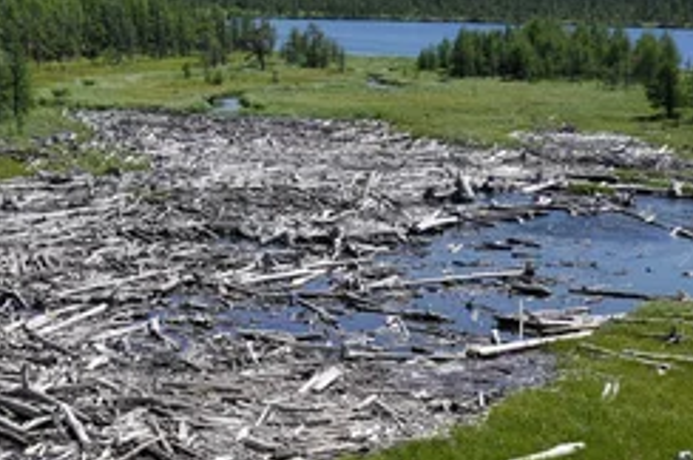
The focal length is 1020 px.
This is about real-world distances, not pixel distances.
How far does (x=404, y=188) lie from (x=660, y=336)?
27179mm

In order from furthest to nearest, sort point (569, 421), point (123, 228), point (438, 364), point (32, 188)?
1. point (32, 188)
2. point (123, 228)
3. point (438, 364)
4. point (569, 421)

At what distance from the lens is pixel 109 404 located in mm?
25074

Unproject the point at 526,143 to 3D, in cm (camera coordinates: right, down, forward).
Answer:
(1379, -681, 8131)

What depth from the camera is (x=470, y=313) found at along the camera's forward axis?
36.4m

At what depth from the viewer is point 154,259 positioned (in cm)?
3998

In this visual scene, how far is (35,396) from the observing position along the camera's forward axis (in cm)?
2528

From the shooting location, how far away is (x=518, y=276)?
1622 inches

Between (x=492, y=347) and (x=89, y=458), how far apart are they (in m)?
14.0

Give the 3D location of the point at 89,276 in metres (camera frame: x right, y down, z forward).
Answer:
(-9.48, 1.73, 36.98)

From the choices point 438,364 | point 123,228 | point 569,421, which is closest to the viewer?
point 569,421

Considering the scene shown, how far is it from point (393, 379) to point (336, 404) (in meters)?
3.14

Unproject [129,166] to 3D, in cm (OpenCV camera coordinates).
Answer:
(-1399, -410, 6449)

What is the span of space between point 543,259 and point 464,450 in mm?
22170

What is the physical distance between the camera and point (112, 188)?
55781mm

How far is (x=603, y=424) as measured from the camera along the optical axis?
85.9ft

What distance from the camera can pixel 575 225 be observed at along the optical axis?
53.6m

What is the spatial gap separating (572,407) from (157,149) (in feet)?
165

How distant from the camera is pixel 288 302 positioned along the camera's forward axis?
36.4 m

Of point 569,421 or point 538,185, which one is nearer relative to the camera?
point 569,421

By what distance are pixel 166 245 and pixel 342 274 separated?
7986 mm

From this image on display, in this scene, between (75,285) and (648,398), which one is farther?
(75,285)
